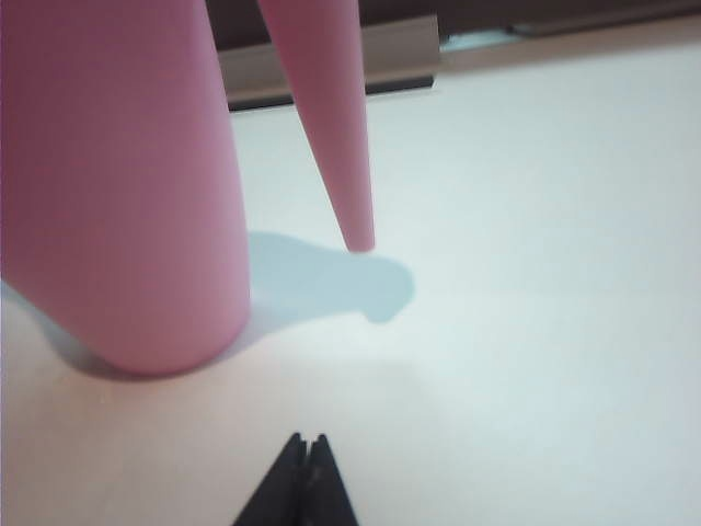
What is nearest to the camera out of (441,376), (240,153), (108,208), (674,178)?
(108,208)

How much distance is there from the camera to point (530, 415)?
19.0 centimetres

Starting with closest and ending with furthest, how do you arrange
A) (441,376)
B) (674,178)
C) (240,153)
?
(441,376)
(674,178)
(240,153)

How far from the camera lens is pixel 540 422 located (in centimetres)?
18.6

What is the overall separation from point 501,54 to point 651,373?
47.9 centimetres

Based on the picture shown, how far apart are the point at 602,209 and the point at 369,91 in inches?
13.56

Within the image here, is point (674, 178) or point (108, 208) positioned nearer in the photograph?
point (108, 208)

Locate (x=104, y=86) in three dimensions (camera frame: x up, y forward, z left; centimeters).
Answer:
(5.3, 15.2, 7.7)

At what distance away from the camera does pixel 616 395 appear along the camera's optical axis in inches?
7.47

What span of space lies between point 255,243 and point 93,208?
17.0 centimetres

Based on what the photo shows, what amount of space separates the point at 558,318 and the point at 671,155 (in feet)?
0.575

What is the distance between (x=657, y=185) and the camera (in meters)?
0.299

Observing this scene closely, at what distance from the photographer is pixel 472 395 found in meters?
0.202

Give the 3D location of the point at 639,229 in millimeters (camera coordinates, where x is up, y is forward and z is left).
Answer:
(17, 268, -151)

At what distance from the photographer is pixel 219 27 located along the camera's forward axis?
0.658 m

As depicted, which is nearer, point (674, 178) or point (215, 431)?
point (215, 431)

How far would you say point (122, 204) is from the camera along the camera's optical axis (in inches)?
6.89

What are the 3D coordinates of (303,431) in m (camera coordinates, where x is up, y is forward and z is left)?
(-0.070, 0.205, 0.022)

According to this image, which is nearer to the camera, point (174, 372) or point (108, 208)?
point (108, 208)

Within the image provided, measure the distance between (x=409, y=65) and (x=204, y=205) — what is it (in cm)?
48.1

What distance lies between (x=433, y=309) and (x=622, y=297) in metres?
0.086

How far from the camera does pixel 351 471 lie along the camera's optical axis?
7.32 inches

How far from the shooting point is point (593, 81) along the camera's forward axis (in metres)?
0.453
